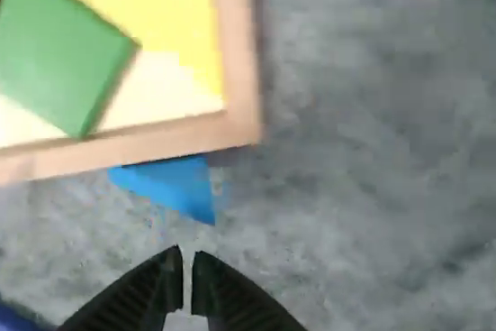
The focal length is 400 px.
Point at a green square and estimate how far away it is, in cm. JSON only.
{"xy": [52, 56], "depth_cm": 11.8}
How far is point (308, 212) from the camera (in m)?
0.15
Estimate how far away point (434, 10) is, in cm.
12.1
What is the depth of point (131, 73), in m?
0.13
